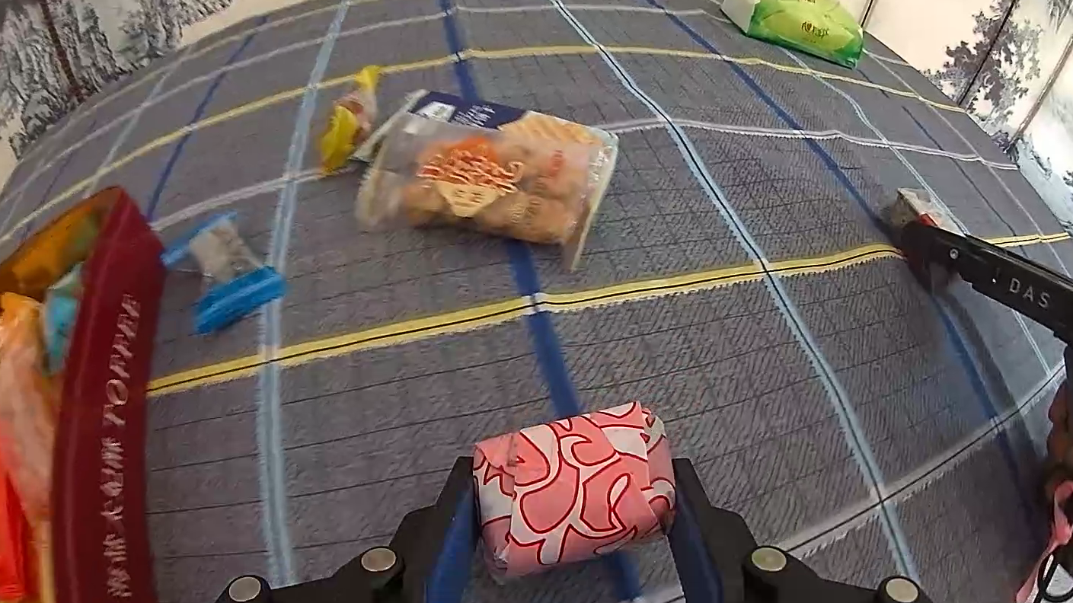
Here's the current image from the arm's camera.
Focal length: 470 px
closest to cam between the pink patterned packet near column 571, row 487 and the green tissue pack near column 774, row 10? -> pink patterned packet
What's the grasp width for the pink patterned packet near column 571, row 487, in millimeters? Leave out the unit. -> 46
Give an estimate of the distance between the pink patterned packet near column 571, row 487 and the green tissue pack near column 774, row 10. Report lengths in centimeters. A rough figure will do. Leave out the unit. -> 46
